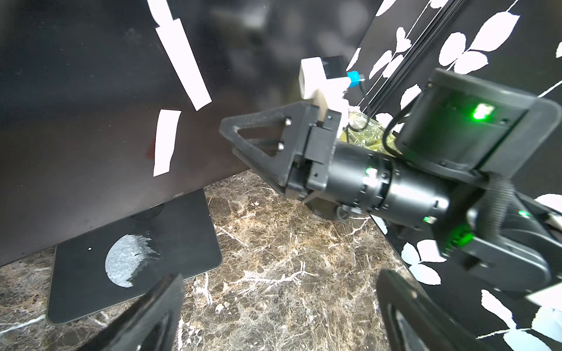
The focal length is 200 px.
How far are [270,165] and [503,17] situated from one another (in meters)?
0.80

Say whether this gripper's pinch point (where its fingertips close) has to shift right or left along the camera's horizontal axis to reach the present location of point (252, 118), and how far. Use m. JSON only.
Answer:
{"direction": "left", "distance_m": 0.020}

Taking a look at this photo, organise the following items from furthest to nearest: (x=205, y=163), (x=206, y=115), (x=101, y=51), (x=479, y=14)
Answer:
(x=479, y=14) → (x=205, y=163) → (x=206, y=115) → (x=101, y=51)

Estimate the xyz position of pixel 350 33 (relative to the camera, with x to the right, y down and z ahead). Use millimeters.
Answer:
(113, -196, 298)

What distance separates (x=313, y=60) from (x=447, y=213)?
0.17 metres

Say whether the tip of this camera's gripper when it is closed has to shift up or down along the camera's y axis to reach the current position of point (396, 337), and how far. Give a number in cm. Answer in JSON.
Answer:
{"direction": "down", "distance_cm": 1.7}

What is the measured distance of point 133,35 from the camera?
0.14 m

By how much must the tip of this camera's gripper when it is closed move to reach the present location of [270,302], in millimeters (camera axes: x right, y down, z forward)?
(-13, 212, 323)

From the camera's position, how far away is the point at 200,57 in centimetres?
18.0

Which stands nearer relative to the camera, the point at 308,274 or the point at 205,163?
the point at 205,163

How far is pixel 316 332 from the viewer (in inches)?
16.49

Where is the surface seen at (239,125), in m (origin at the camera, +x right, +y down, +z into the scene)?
(-0.031, -0.035, 0.160)

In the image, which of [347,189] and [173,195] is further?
[173,195]

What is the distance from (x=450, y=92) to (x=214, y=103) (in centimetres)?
20.7

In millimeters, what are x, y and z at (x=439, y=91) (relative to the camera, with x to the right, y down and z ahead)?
(105, -48, 127)

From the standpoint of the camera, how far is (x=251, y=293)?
415 millimetres

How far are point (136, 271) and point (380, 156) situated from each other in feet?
1.39

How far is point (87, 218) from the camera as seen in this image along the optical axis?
0.717ft

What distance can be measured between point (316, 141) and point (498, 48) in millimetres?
740

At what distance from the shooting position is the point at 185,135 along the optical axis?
22.6 cm

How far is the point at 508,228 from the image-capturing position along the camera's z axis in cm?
14.1

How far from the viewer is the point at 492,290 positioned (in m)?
0.55

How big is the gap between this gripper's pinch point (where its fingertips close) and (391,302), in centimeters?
5.2

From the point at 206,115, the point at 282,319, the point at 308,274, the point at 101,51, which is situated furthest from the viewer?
the point at 308,274

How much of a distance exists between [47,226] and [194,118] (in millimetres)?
176

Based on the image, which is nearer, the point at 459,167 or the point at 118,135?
the point at 459,167

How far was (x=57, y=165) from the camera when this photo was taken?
0.16m
